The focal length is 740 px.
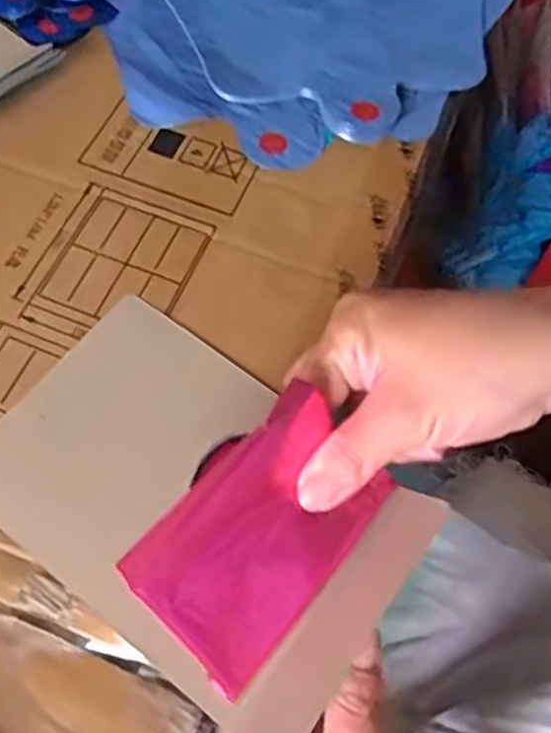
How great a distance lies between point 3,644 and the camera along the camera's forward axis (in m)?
0.29

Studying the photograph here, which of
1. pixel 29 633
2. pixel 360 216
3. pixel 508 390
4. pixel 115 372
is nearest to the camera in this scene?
pixel 508 390

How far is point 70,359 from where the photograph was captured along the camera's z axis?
33.9cm

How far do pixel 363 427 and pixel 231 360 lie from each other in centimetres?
8.7

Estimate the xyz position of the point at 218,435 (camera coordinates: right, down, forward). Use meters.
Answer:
(-0.025, 0.030, 0.331)

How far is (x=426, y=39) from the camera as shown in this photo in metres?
0.44

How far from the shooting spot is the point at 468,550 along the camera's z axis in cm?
49.7

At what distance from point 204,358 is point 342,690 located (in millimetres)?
146

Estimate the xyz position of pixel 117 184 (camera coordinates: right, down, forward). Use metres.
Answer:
(-0.083, -0.096, 0.383)

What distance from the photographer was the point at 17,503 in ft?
1.02

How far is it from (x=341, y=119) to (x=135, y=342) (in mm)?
170

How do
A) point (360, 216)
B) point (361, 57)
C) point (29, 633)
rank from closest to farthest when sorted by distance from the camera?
point (29, 633) → point (360, 216) → point (361, 57)

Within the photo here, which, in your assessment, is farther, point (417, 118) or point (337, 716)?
point (417, 118)

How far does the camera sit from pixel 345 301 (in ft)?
0.95

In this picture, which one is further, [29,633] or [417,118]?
[417,118]

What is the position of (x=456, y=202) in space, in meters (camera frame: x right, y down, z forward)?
(0.155, -0.141, 0.626)

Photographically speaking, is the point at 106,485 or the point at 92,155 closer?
the point at 106,485

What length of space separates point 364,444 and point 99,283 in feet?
0.52

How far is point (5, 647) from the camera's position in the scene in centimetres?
29.1

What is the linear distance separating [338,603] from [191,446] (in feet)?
0.29

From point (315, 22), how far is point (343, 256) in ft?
0.57

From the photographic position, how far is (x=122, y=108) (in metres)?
0.40

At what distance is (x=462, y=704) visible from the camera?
39.7 centimetres
